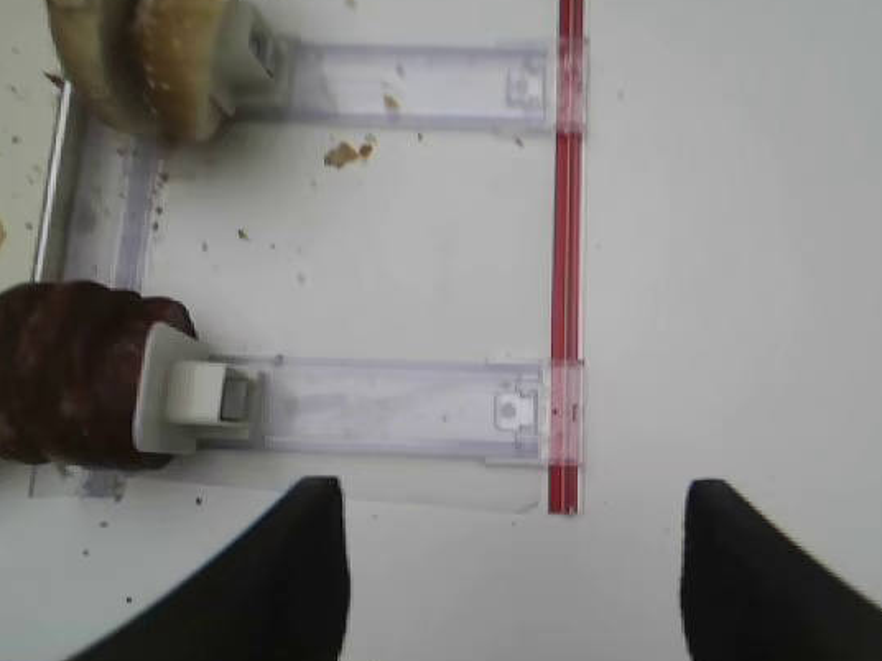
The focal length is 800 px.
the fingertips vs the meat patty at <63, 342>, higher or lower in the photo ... lower
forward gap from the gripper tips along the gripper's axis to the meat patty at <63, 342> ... 0.118 metres
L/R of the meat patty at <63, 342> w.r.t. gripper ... left
